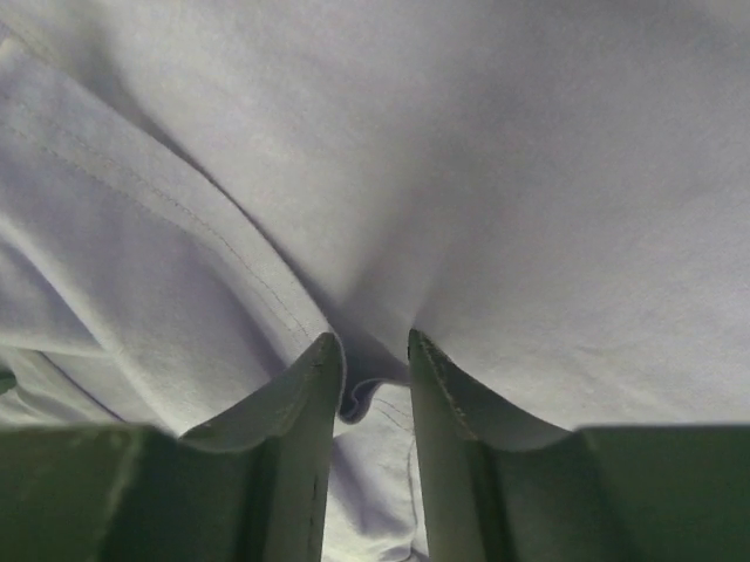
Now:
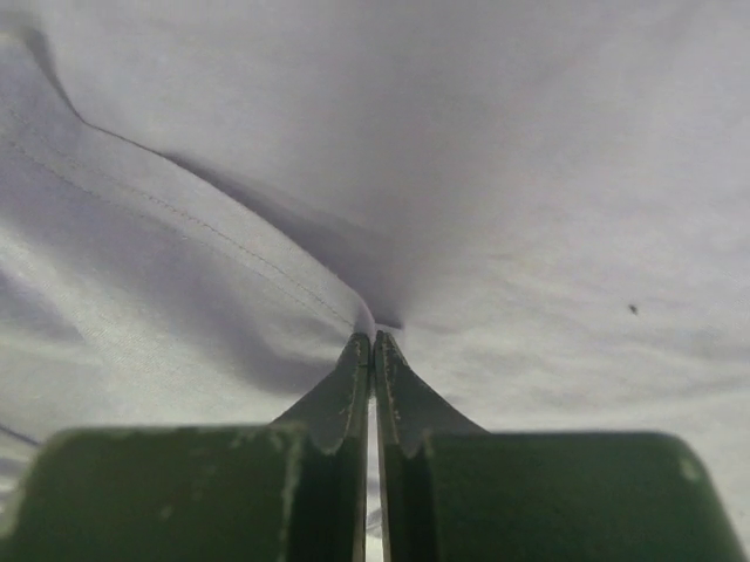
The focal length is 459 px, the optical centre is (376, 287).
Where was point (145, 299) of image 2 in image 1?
[230, 308]
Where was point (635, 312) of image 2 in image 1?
hidden
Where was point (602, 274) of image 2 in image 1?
[696, 393]
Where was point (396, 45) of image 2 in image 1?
[538, 126]
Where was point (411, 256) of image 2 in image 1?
[497, 329]
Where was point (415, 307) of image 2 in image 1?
[488, 376]
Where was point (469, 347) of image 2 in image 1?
hidden
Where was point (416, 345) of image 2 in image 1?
hidden
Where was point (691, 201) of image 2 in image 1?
out of view
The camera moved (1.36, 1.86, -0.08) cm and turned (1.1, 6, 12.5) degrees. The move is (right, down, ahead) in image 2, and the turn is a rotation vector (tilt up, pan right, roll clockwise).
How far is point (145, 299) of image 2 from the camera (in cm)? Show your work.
Same point in image 1: (230, 308)
Lens distortion: small
Corrected for the turn = (230, 308) rotated by (-1.1, -6, -12.5) degrees = (185, 356)
Parallax in y = 356 - 299 = 57 px
Pixels from centre = 356 - 287 = 69 px
Depth = (focal length × move down - pixels from centre × move ahead) / parallax = (459 × 1.86 - 69 × (-0.08)) / 57 = (853.74 - (-5.52)) / 57 = 859.26 / 57 = 15.1 cm
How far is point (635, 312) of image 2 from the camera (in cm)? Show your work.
Same point in image 1: hidden, so can't triangulate
Depth ≈ 15.1 cm
